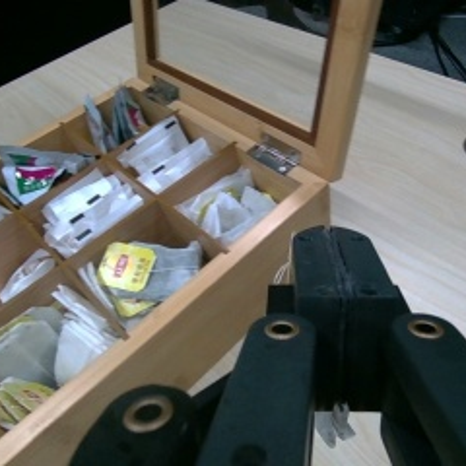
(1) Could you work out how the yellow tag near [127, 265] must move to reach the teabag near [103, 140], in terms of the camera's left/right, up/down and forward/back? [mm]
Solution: left by 42 mm, up by 90 mm, forward by 62 mm
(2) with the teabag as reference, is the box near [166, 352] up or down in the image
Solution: down
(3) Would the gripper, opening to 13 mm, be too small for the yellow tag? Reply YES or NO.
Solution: YES
